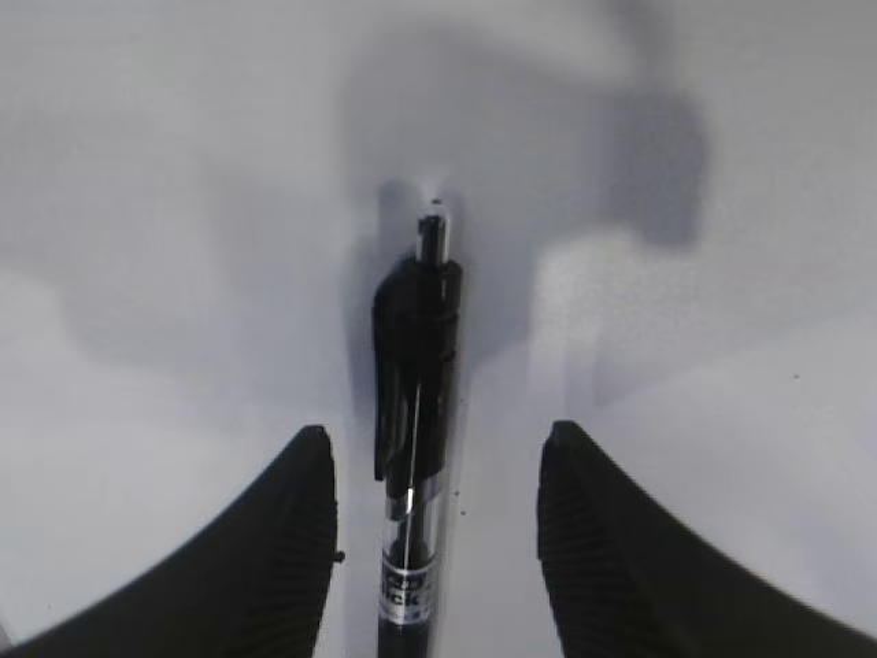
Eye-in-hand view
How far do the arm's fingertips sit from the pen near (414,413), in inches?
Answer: 0.3 in.
